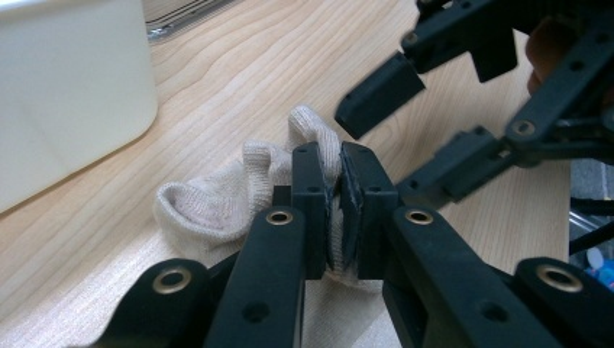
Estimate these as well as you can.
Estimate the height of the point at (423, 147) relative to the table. ~0.0 centimeters
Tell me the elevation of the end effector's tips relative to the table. ~4.3 centimeters
